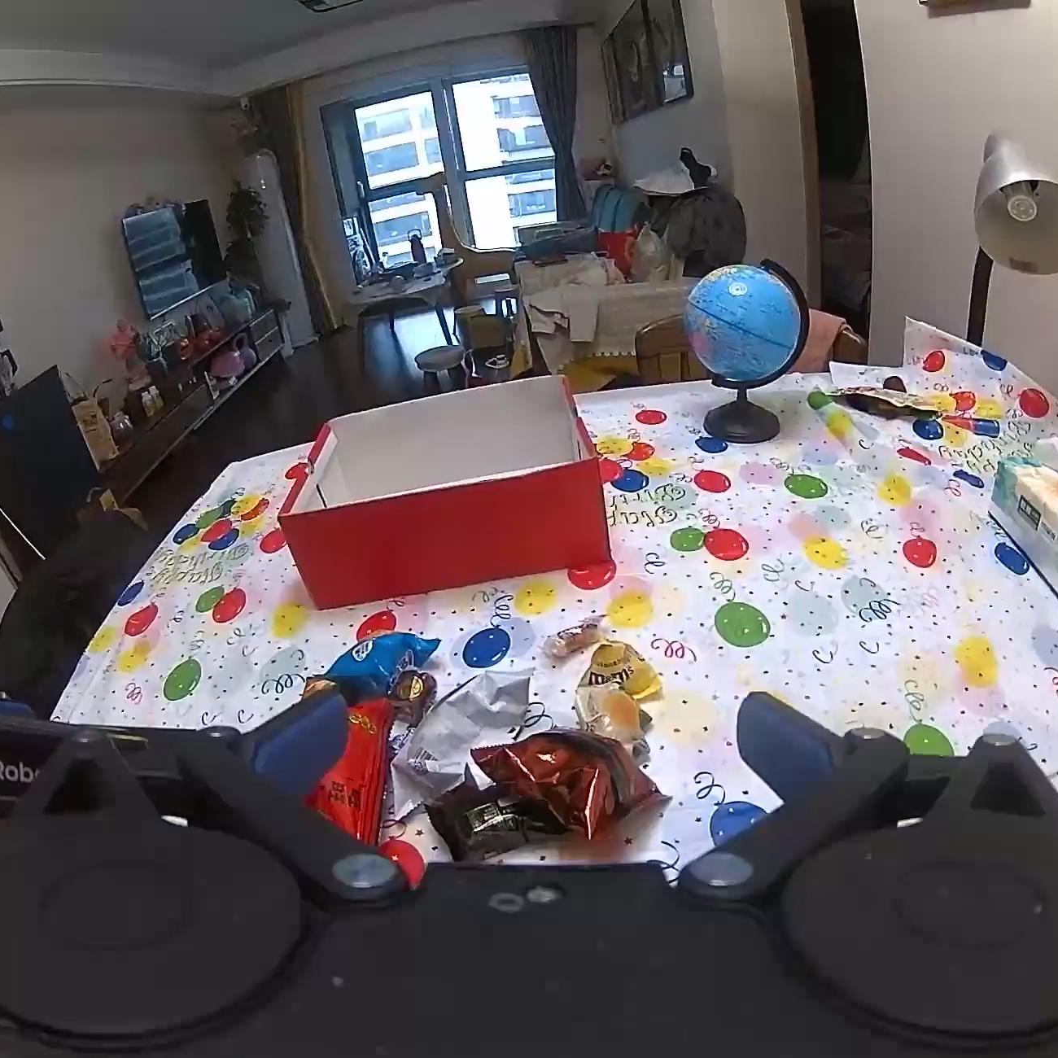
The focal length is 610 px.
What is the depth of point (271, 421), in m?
3.266
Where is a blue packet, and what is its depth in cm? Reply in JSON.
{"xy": [379, 659], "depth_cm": 43.5}
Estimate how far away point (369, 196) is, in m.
4.450
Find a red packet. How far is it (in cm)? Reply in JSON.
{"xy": [347, 795], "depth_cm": 33.8}
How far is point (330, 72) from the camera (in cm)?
366.2
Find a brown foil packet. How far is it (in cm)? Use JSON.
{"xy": [588, 780], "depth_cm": 31.2}
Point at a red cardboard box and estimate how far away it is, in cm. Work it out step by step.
Location: (469, 487)
Opposite edges: (279, 518), (598, 465)
Span in pixels = √((598 - 279)² + (518 - 465)²) = 323 px
Real span ≈ 27.9 cm
Depth = focal length × real span / span in pixels = 610 × 27.9 / 323 = 52.7 cm
